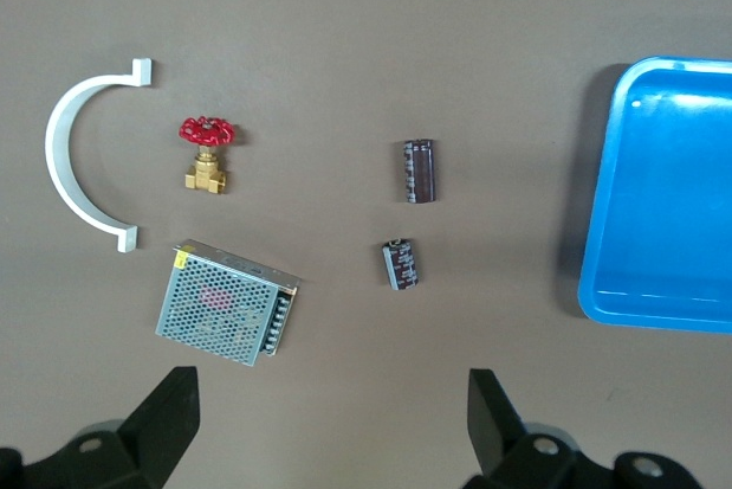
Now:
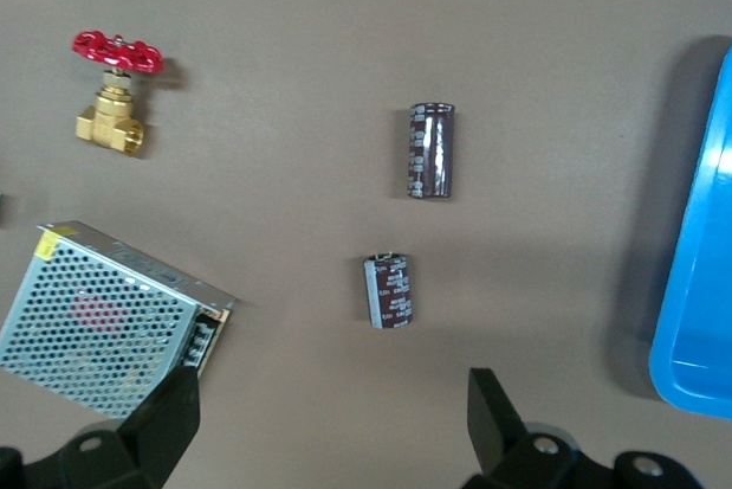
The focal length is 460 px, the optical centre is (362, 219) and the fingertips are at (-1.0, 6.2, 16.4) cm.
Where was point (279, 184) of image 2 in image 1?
[319, 200]
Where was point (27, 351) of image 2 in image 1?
[177, 325]
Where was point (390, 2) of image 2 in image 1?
[381, 69]
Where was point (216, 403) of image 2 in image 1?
[295, 347]
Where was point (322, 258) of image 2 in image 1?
[354, 247]
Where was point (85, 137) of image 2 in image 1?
[191, 187]
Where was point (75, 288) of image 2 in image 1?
[201, 284]
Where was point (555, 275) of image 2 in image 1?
[513, 243]
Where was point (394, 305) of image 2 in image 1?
[405, 274]
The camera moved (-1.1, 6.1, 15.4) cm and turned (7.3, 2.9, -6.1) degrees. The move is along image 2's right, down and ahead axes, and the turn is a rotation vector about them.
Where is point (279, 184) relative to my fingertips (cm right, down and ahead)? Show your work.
Same point in image 1: (319, 200)
Lens distortion: small
Corrected for the turn = (319, 200) rotated by (-7.3, -2.9, 6.1) degrees = (294, 253)
Disparity in y = 253 − 184 = 69 px
Pixels from centre = 253 − 219 = 34 px
Depth = (focal length × move down − pixels from centre × move ahead) / disparity = (460 × 6.1 − 34 × 15.4) / 69 = (2806 − 523.6) / 69 = 2282.4 / 69 = 33.1 cm
Right of the camera = (x − centre x) × depth / focal length = (279 − 362) × 33.1 / 460 = -6.0 cm
Down from the camera = (y − centre y) × depth / focal length = (184 − 219) × 33.1 / 460 = -2.5 cm
From the fingertips = (right, down, depth) − fingertips = (-6.0, -2.5, 33.1) − (-1.0, 6.2, 16.4) = (-5.0, -8.7, 16.7) cm
Between the fingers? no
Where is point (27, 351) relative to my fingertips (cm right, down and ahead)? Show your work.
Same point in image 1: (177, 325)
Lens distortion: small
Corrected for the turn = (177, 325) rotated by (-7.3, -2.9, 6.1) degrees = (128, 369)
Disparity in x = 128 − 27 = 101 px
Pixels from centre = 128 − 362 = -234 px
Depth = (focal length × move right − pixels from centre × move ahead) / disparity = (460 × (-1.1) − (-234) × 15.4) / 101 = (-506 − (-3603.6)) / 101 = 3097.6 / 101 = 30.7 cm
Right of the camera ≈ -22.6 cm
Down from the camera ≈ 8.9 cm
From the fingertips = (right, down, depth) − fingertips = (-22.6, 8.9, 30.7) − (-1.0, 6.2, 16.4) = (-21.6, 2.7, 14.3) cm
Between the fingers? no
